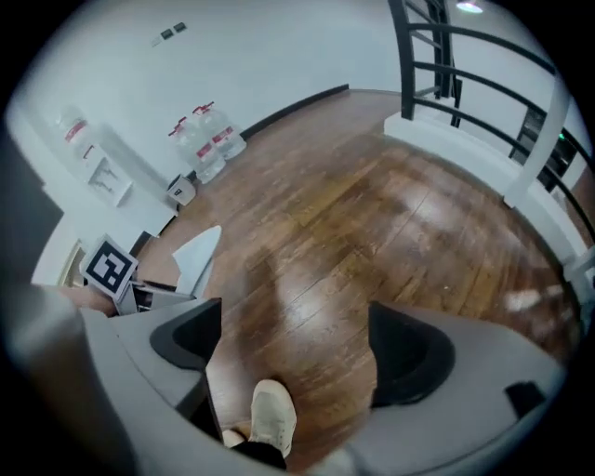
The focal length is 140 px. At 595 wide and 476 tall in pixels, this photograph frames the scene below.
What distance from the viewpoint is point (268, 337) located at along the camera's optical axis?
1.127 feet

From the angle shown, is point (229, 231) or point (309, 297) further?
point (229, 231)

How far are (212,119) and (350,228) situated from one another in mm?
1335

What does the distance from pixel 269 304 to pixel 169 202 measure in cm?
126.6

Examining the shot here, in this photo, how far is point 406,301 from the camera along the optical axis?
279 mm

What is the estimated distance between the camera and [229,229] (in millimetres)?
631

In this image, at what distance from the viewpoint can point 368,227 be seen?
41.5 cm

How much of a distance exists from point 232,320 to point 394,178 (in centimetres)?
78.6

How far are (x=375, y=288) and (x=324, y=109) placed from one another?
5.442 feet

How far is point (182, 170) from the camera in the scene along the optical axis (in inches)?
43.42

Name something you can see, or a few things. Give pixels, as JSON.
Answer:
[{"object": "slipper", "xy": [197, 254]}]

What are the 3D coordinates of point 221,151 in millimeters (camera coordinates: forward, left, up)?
(1040, 666, 741)

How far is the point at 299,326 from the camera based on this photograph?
0.34 m

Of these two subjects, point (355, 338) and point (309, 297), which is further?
point (309, 297)

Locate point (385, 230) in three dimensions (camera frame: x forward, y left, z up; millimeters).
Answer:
(390, -269, 16)

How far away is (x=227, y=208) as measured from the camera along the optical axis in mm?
727

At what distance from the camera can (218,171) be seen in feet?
3.48

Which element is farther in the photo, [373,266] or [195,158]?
[195,158]
